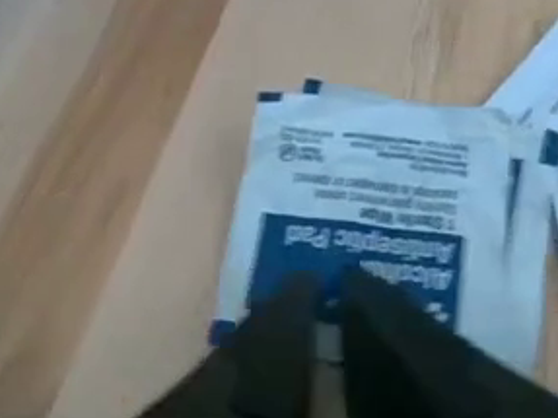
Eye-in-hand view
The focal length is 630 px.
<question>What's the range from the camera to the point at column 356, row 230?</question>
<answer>9.9 cm</answer>
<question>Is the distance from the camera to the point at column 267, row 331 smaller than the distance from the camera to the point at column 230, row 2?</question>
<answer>Yep</answer>
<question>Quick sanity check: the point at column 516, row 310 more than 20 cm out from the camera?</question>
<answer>Nope</answer>
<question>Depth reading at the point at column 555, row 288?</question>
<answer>9.5 cm</answer>
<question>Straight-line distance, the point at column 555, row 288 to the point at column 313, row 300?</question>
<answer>3.6 cm</answer>
